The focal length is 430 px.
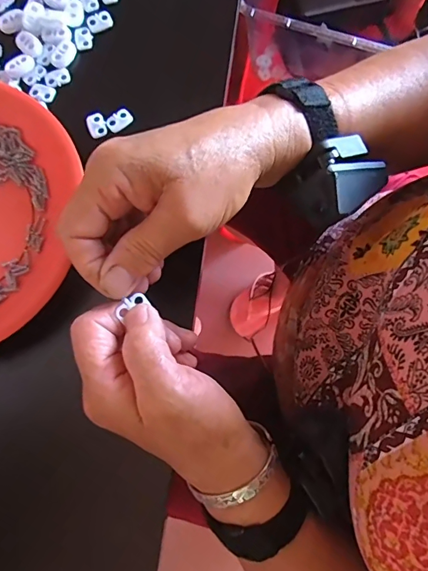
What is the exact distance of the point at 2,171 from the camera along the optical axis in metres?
0.309

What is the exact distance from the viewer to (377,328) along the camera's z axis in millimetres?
249

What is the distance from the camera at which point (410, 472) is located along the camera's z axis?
200 millimetres

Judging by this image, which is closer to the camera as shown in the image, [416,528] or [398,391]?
[416,528]

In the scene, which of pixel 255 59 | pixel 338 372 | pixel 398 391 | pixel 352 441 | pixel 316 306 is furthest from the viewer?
pixel 255 59

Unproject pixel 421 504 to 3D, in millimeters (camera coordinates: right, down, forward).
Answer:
(94, 100, 194)

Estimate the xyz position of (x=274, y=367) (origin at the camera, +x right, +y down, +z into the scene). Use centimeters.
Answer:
(5.8, 7.8, 40.6)

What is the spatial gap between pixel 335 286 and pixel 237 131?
140mm

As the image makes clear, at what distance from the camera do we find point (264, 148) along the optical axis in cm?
22.6

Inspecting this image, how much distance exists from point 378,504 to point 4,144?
1.080 ft

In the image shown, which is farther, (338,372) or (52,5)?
(52,5)

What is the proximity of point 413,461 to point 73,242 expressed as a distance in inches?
7.68

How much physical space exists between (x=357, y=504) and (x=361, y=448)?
0.028m

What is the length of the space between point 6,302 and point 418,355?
0.254m

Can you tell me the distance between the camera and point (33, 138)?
302mm

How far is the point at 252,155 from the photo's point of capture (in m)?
0.222

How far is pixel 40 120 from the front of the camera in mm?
295

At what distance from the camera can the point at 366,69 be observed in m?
0.272

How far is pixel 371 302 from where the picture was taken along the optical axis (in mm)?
272

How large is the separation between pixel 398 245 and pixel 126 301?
0.512ft

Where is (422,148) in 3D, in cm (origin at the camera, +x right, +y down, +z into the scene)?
(15.4, -10.1, 31.5)

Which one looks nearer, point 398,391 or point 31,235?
point 398,391

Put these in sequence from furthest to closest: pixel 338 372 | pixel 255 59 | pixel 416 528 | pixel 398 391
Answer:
pixel 255 59, pixel 338 372, pixel 398 391, pixel 416 528
